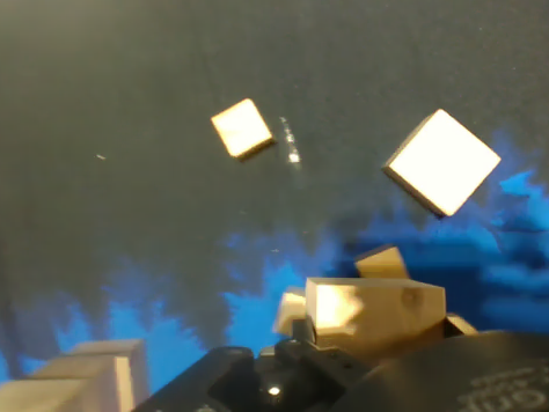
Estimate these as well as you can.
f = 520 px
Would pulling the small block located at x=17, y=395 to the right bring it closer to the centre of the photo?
yes
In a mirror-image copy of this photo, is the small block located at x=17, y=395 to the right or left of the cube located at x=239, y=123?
right
